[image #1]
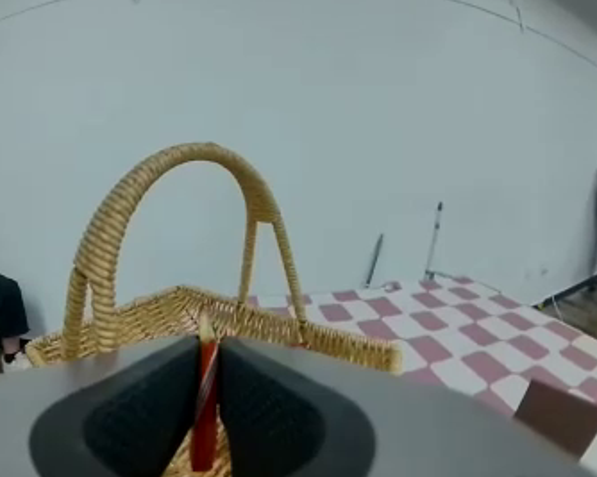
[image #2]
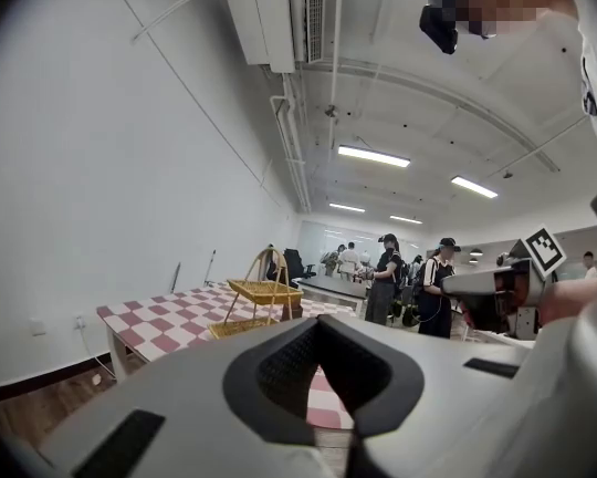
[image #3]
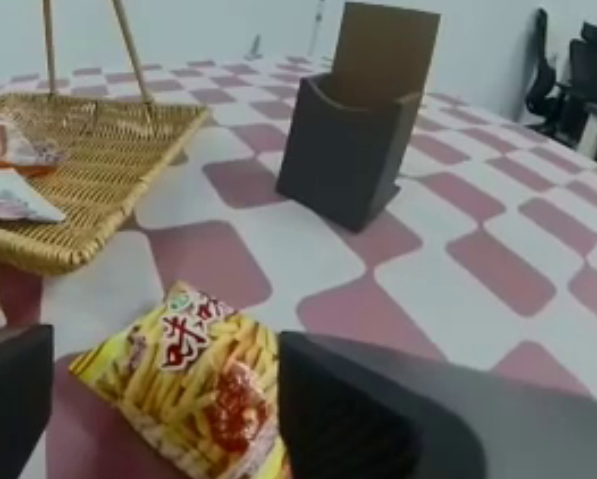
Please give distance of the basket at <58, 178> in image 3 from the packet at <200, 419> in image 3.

From the basket at <58, 178> in image 3 to the packet at <200, 419> in image 3 it is 21.3 cm.

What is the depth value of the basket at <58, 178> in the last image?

Relative to the camera, the basket at <58, 178> in the last image sits at a depth of 21.7 cm.

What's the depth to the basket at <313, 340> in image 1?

Seen from the camera, the basket at <313, 340> in image 1 lies at a depth of 20.5 cm.

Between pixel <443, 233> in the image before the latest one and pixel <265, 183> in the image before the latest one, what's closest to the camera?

The nearer to the camera, of pixel <443, 233> in the image before the latest one and pixel <265, 183> in the image before the latest one, is pixel <265, 183> in the image before the latest one.

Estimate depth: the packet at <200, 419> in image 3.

The camera is separated from the packet at <200, 419> in image 3 by 11.3 cm.

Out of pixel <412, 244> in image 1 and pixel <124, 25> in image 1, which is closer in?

Depth-wise, of pixel <412, 244> in image 1 and pixel <124, 25> in image 1, the nearer is pixel <124, 25> in image 1.

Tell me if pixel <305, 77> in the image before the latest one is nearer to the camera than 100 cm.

no

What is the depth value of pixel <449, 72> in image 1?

The range from the camera to pixel <449, 72> in image 1 is 135.7 cm.

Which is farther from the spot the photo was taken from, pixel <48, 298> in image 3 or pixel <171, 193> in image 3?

Of the pair pixel <48, 298> in image 3 and pixel <171, 193> in image 3, the one farther out is pixel <171, 193> in image 3.

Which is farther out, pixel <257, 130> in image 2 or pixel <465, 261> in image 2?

For pixel <257, 130> in image 2 versus pixel <465, 261> in image 2, the deeper object is pixel <465, 261> in image 2.

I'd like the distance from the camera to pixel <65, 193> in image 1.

Pixel <65, 193> in image 1 sits 97.1 cm from the camera.

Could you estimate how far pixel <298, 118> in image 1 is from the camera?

The camera's distance to pixel <298, 118> in image 1 comes out to 118.9 cm.

